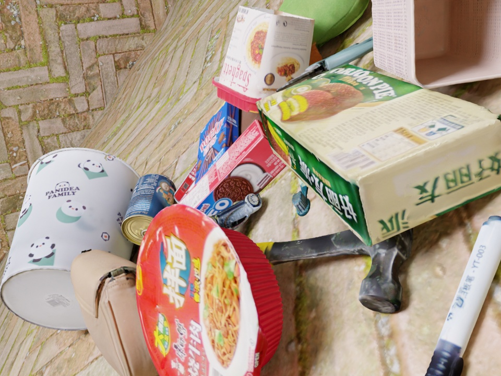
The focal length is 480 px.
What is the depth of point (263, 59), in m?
0.58
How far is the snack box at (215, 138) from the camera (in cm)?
74.6
